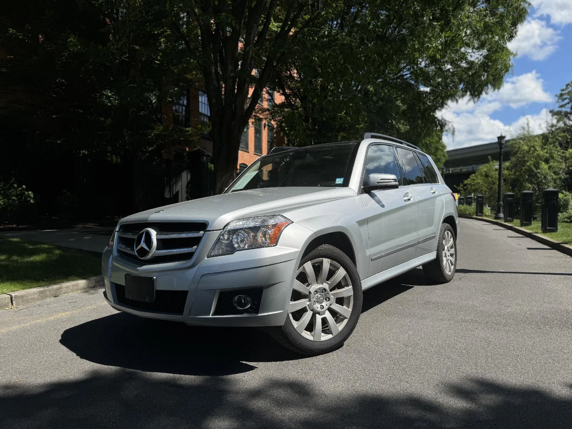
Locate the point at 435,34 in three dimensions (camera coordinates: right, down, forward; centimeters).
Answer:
(337, -406, 1044)

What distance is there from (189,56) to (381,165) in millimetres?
5849

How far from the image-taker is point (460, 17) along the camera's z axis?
10.4 m

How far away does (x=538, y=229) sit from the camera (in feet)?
49.5

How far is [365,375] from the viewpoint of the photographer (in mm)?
3260

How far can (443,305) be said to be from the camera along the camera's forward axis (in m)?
5.22

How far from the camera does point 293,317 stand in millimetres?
3609

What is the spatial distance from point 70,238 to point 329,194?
27.1 ft

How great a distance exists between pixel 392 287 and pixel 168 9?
630 centimetres

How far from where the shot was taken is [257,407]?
280cm

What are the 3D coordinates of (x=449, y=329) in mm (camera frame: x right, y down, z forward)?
(1522, 1067, 4309)

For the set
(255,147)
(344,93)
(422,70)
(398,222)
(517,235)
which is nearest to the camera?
(398,222)

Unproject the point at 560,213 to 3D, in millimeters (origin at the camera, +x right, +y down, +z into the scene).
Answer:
(11920, -39, 20156)

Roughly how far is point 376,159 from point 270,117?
15.0 meters

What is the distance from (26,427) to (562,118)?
1702 inches

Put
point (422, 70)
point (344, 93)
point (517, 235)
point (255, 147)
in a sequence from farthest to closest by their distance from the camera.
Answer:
point (255, 147) → point (422, 70) → point (517, 235) → point (344, 93)

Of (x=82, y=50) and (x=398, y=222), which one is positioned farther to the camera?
(x=82, y=50)

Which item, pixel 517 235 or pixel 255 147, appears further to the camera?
pixel 255 147

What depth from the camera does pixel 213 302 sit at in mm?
3236

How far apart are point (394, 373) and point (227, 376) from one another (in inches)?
46.7

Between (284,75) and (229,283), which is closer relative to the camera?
(229,283)

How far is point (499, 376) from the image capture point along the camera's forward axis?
3.24 metres

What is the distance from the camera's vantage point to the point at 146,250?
354 cm
